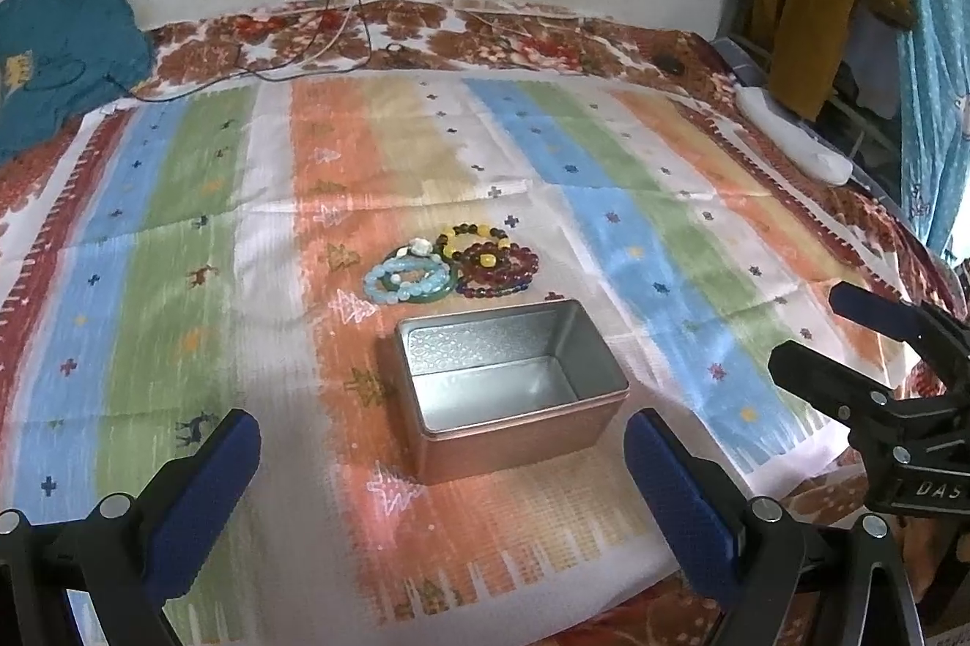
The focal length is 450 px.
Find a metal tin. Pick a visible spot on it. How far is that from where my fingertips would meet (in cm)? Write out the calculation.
Where the fingertips would meet: at (441, 407), depth ≈ 13.1 cm
Metal tin: at (508, 387), depth ≈ 34.6 cm
Ahead = object depth - fingertip depth = 34.6 - 13.1 = 21.5 cm
Right of the fingertips ≈ 5.3 cm
Down from the fingertips ≈ 4.2 cm
Straight-line distance = √(ahead² + right² + down²) = √(21.5² + 5.3² + 4.2²) = 22.5 cm
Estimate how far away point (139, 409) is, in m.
0.28
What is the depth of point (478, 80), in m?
0.80
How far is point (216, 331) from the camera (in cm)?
34.5
